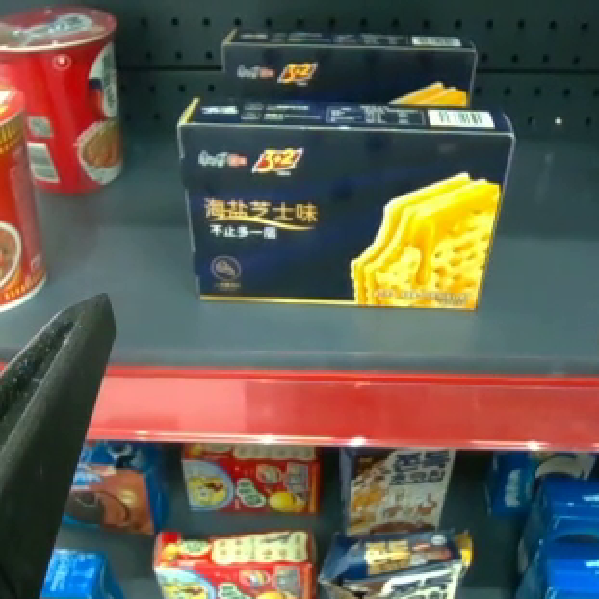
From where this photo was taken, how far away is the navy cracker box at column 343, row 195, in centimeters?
Approximately 30.2cm.
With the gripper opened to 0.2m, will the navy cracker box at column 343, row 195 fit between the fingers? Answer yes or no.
Yes.
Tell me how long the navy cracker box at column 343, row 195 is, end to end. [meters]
Approximately 0.152m.
